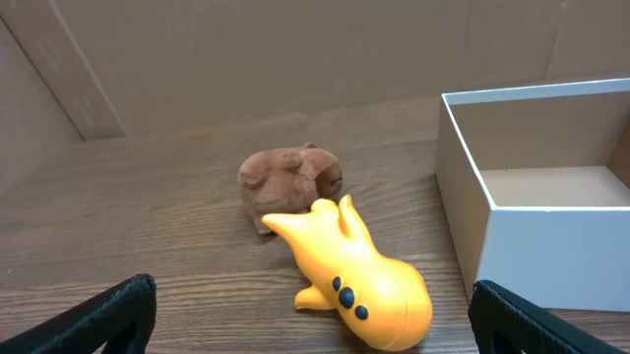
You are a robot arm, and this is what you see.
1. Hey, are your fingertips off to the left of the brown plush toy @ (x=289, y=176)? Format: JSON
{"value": false}
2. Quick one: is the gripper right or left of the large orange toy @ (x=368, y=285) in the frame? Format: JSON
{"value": "left"}
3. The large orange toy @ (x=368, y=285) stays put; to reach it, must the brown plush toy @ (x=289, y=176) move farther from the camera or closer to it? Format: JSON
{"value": "closer"}
